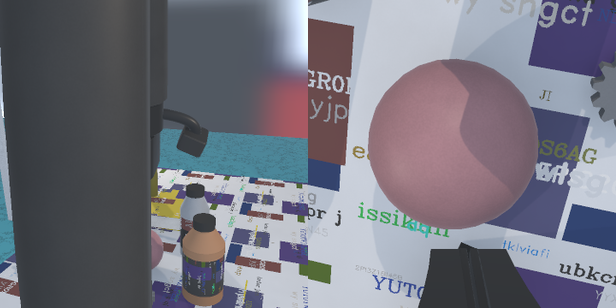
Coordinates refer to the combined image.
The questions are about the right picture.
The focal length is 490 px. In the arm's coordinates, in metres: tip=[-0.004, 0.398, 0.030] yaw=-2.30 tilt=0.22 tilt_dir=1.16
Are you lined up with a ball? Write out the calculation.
Ball: pixel (453, 144)
Where the gripper would land: (488, 164)
Offset right in the picture ≈ -0.012 m
Offset up in the picture ≈ 0.007 m
Picture right, in the arm's axes = (cos(yaw), sin(yaw)) = (cos(-2.30), sin(-2.30)) = (-0.666, -0.746)
Picture up, in the arm's axes = (-sin(yaw), cos(yaw)) = (0.746, -0.666)
Move = offset right * picture right + offset up * picture up = -0.012 * (-0.666, -0.746) + 0.007 * (0.746, -0.666) = (0.013, 0.004) m
New position = tip + move = (-0.004, 0.398) + (0.013, 0.004) = (0.009, 0.402) m
Distance to move = sqrt(0.013^2 + 0.004^2) = 0.014 m
Lined up (within 0.02 m)? 0.014 < 0.02, so yes
